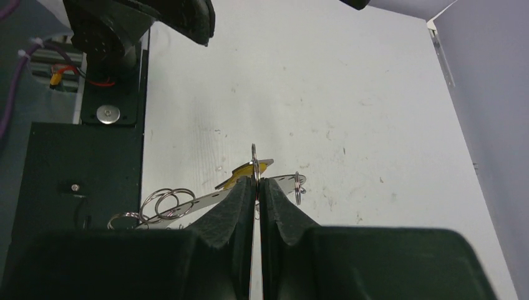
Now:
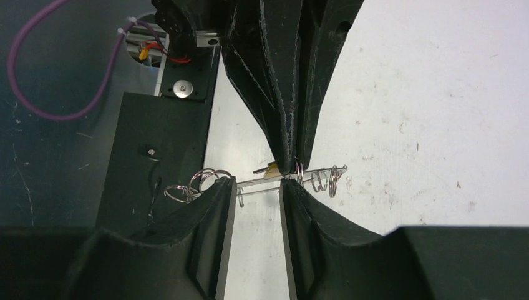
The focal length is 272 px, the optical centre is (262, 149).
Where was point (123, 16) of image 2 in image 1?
[25, 37]
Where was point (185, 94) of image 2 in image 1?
[111, 119]
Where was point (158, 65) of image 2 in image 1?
[74, 90]
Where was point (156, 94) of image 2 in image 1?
[76, 122]
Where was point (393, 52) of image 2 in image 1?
[312, 70]
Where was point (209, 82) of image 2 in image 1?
[138, 104]
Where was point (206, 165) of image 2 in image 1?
[146, 193]
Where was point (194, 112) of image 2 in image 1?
[124, 139]
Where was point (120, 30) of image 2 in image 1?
[21, 53]
